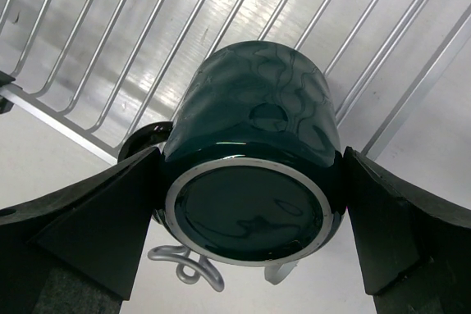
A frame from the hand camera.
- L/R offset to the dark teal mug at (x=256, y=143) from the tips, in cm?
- 0.3 cm to the right
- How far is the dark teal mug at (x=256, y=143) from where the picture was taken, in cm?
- 11.0 cm
